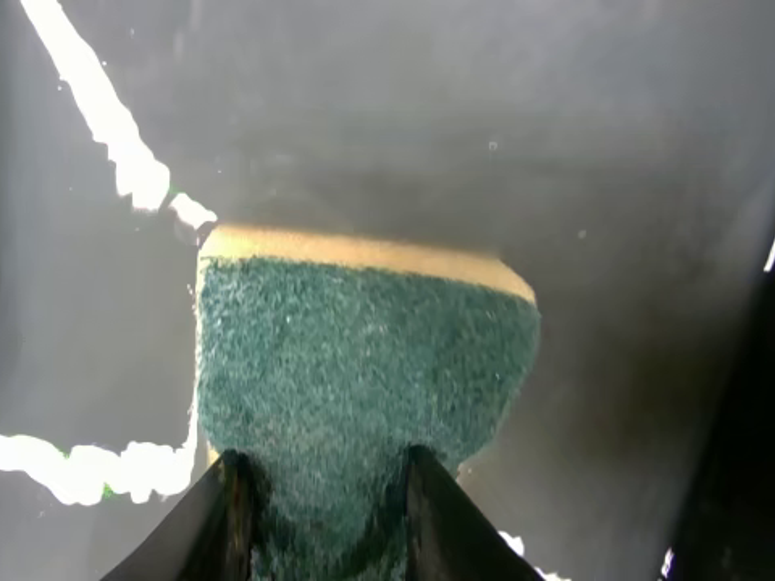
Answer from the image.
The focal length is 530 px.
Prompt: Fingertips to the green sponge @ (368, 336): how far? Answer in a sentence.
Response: Measured at the fingertips, my distance to the green sponge @ (368, 336) is 0.028 m.

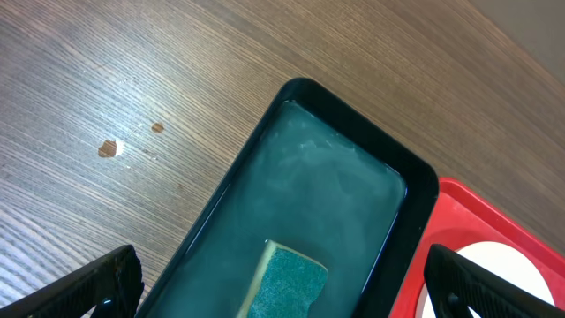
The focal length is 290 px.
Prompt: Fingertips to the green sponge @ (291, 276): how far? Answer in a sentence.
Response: Measured at the fingertips, my distance to the green sponge @ (291, 276) is 0.159 m.

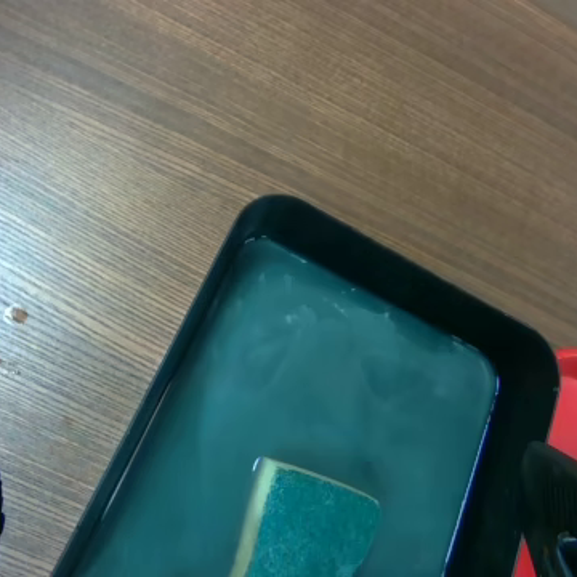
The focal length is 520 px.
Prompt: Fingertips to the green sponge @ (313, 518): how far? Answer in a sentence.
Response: Measured at the fingertips, my distance to the green sponge @ (313, 518) is 0.153 m.

